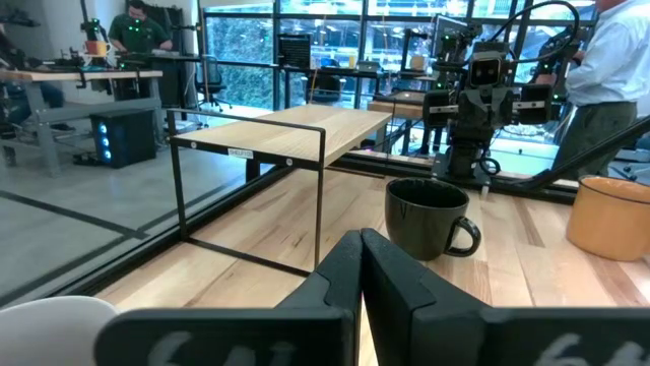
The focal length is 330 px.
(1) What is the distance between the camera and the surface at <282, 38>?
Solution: roughly 145.2 inches
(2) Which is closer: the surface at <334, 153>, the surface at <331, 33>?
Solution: the surface at <334, 153>
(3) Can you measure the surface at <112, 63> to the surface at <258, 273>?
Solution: roughly 149.0 inches
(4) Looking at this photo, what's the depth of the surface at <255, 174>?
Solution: roughly 28.8 inches
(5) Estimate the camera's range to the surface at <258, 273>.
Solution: roughly 15.7 inches
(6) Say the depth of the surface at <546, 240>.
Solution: roughly 20.4 inches
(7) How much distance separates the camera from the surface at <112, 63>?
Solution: roughly 128.5 inches
